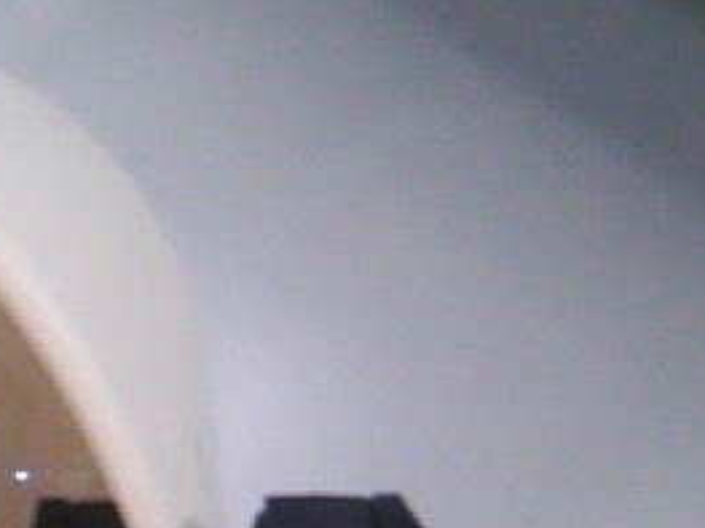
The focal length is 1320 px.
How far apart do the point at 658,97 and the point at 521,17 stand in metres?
0.182

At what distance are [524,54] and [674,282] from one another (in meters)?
0.330

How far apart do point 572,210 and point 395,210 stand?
172 mm

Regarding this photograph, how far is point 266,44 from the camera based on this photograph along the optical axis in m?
1.485

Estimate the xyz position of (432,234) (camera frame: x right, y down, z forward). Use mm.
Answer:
(79, -29, 1315)

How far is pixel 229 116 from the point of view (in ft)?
4.643

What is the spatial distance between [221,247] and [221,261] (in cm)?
1.6

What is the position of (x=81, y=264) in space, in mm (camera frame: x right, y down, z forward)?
(-26, 0, 127)

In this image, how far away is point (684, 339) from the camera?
1239 mm

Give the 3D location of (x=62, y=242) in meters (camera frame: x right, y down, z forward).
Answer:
(-0.028, -0.002, 0.125)

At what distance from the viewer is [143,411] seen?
0.363 feet

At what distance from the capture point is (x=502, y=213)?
1.331 m

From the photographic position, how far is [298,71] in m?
1.458

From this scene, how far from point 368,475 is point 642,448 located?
0.766ft

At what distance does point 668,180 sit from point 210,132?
467 millimetres

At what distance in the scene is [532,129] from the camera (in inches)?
55.10

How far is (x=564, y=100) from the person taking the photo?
142.6 centimetres

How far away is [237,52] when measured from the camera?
1.476m
